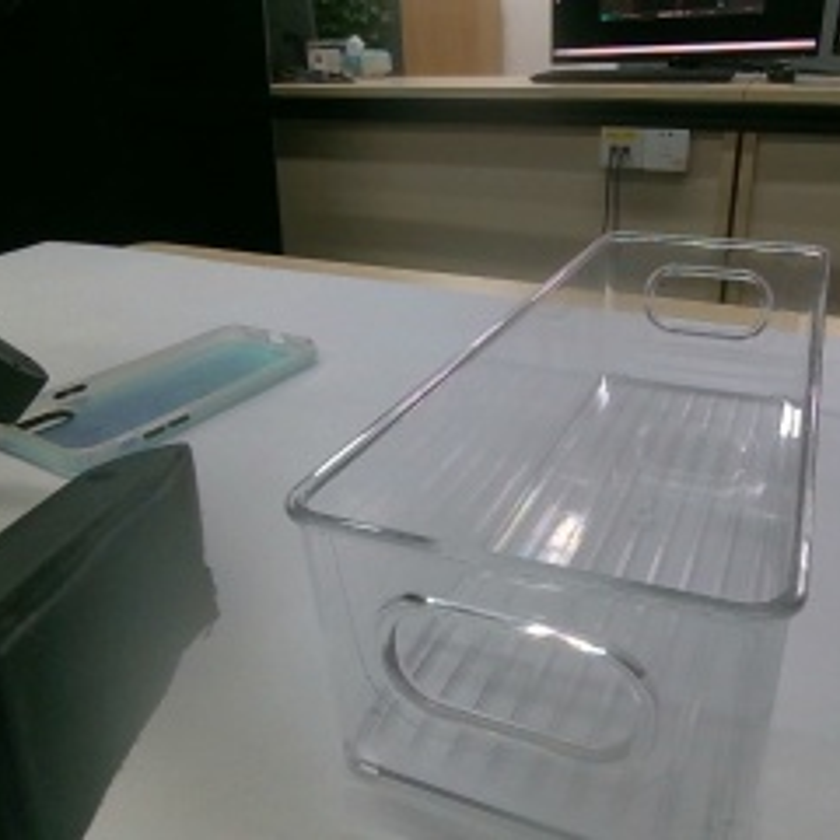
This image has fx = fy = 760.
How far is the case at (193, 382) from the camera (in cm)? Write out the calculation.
Real size ~ 15.6 cm
Edges: (12, 453), (302, 340)
Apparent size = sqrt((302 - 12)**2 + (453 - 340)**2) = 311 px
Distance from the camera = focal length * real size / apparent size = 760 * 15.6 / 311 = 38.1 cm
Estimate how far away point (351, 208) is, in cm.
175.5
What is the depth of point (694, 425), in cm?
33.5
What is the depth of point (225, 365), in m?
0.408
